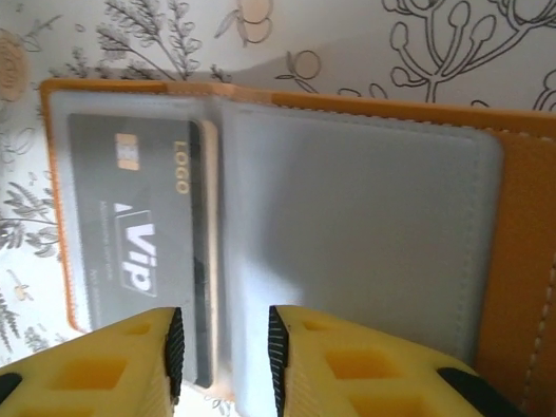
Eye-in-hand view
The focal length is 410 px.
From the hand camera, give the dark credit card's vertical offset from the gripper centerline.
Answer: Roughly 2 centimeters up.
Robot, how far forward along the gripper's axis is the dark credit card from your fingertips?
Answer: It's 4 centimeters.
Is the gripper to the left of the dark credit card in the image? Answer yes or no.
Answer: No.
